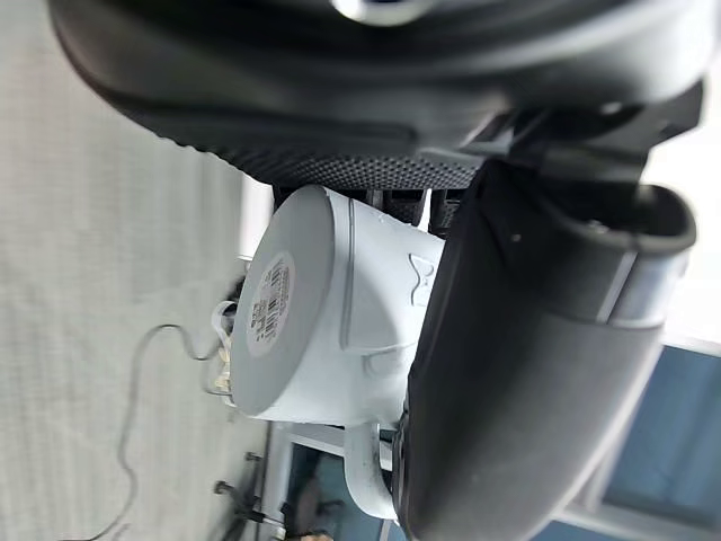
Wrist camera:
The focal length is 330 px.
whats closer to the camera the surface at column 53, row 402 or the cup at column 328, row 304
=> The cup at column 328, row 304 is closer to the camera.
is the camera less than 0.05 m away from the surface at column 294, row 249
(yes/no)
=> No.
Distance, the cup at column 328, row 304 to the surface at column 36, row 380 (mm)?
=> Approximately 1089 mm.
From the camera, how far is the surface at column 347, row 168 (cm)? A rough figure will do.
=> Close to 9 cm.
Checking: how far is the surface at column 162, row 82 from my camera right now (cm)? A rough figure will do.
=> Maybe 4 cm.
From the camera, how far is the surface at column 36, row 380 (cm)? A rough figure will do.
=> Approximately 79 cm.
